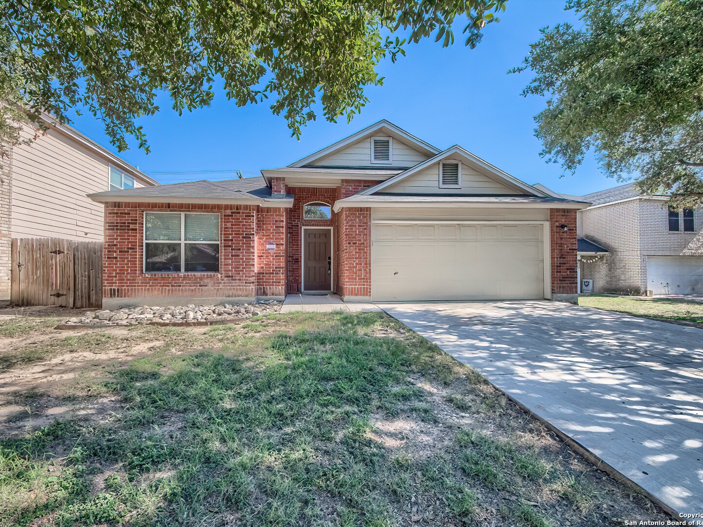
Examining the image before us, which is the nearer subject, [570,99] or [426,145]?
[570,99]

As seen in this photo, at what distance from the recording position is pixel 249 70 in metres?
5.16

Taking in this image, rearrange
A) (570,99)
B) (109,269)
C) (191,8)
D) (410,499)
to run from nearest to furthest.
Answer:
(410,499)
(191,8)
(570,99)
(109,269)

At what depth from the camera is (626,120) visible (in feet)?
21.1

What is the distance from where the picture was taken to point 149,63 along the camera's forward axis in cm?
508

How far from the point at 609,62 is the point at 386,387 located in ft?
21.7

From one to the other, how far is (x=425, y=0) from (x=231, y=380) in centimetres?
440

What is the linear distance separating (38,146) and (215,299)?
861 cm

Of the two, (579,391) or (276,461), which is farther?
(579,391)

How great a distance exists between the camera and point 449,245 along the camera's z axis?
32.8ft

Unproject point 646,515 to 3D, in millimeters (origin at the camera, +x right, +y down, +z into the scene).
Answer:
(1662, 1425, 1897)

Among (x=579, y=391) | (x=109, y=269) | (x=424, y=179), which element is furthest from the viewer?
(x=424, y=179)

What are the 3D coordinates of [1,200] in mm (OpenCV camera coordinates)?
(-10759, -1922, 9238)

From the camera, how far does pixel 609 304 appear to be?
11414 millimetres

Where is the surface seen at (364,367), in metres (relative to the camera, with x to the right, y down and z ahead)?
(0.15, 1.30, 4.00)

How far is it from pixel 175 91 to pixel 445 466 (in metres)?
6.54

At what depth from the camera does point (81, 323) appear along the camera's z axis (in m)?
6.36

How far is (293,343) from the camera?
4989 millimetres

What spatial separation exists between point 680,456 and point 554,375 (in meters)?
1.50

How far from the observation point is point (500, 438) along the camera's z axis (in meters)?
2.58

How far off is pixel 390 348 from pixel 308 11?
4545mm

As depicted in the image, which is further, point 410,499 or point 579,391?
point 579,391

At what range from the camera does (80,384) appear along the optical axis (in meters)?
3.39
